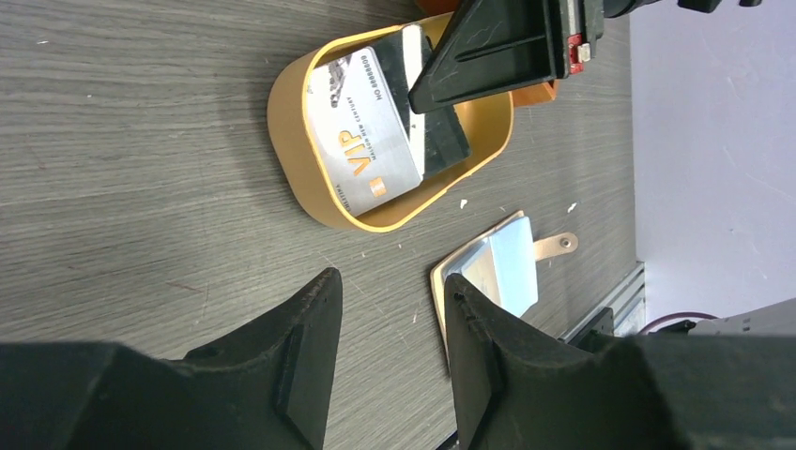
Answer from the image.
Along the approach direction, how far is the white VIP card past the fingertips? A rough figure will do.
Looks like 11cm.
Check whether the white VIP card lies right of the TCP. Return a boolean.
false
